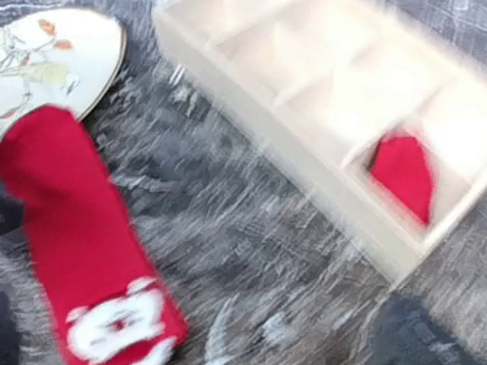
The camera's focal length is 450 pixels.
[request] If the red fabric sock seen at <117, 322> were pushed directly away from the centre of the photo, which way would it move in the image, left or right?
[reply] left
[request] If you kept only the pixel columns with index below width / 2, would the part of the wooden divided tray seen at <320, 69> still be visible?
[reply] no
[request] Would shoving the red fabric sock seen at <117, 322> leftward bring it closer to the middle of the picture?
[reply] no
